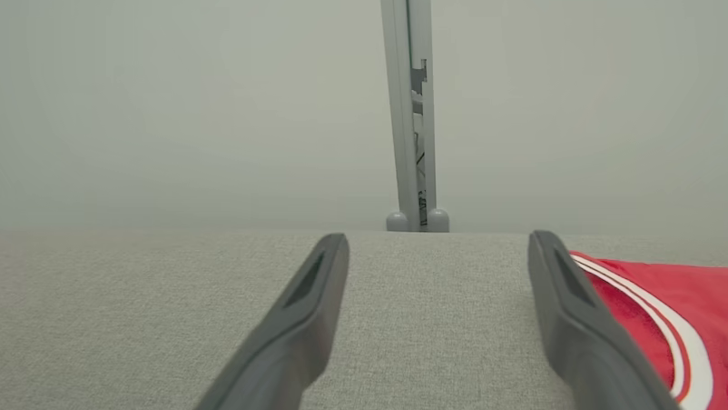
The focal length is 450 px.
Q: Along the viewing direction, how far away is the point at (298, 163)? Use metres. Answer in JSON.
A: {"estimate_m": 0.784}
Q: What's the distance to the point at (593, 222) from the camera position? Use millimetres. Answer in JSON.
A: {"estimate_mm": 708}
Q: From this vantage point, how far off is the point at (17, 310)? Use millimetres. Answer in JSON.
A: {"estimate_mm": 433}
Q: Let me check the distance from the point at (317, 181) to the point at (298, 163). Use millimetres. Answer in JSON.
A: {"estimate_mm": 44}
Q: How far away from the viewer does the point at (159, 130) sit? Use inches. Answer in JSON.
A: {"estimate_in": 31.9}
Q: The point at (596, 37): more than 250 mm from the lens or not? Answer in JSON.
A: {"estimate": true}
